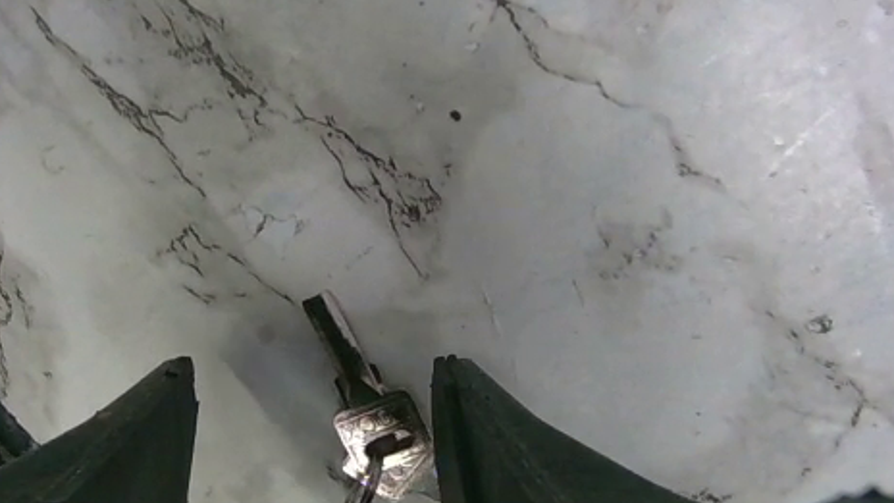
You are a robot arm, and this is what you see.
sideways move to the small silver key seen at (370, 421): 1.1 cm to the right
